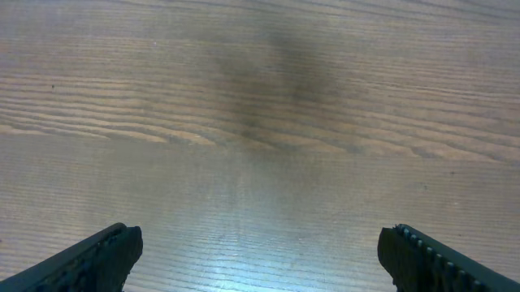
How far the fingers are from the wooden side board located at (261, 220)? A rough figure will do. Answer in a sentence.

Measured from the fingertips, the wooden side board located at (261, 220) is 0.22 metres away.

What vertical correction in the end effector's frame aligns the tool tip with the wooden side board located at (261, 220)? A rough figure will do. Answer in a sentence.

In the gripper's frame, the vertical correction needed to align with the wooden side board located at (261, 220) is 0.14 metres down.

